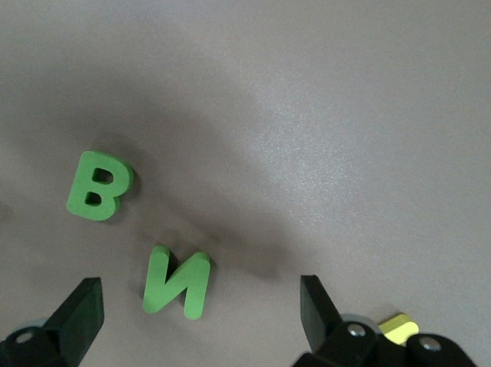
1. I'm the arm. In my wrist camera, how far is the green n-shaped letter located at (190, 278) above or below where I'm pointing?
up: 0.3 centimetres
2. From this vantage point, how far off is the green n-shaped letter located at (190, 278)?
16.2 centimetres
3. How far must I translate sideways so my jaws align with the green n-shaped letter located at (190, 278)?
left: 0.5 centimetres
